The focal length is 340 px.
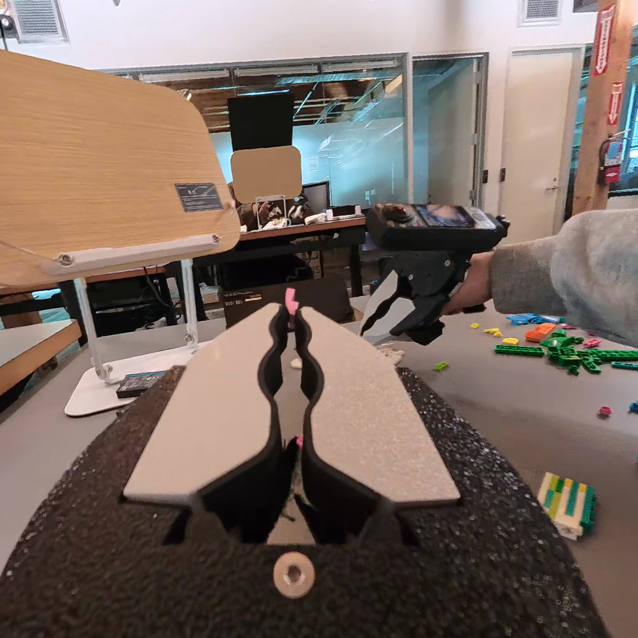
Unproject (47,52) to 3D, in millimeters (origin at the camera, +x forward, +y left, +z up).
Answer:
(2982, 2430, 2348)

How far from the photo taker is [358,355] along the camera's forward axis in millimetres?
101

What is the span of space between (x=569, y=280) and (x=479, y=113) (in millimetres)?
4968

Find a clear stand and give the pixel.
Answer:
[49,165]

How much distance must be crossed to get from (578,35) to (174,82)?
4526 millimetres

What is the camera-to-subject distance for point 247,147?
1609mm

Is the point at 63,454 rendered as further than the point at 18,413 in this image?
No

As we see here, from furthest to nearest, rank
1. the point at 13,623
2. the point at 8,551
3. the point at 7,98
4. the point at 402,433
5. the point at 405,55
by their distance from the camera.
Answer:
the point at 405,55 > the point at 7,98 > the point at 8,551 > the point at 402,433 > the point at 13,623

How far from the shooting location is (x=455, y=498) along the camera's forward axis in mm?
64

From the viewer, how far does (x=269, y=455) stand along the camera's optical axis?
69 mm

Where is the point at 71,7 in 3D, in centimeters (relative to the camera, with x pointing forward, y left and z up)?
(297.5, 218.3, 270.8)

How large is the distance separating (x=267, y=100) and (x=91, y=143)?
1327 millimetres

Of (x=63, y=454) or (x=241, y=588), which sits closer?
(x=241, y=588)

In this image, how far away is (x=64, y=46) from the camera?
3017mm

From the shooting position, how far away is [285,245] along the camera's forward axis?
1.797 m

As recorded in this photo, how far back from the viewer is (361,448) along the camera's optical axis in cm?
7.2

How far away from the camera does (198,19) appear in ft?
10.766

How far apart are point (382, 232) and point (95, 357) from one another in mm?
367

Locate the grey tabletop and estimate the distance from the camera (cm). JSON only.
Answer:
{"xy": [545, 436], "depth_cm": 27.4}
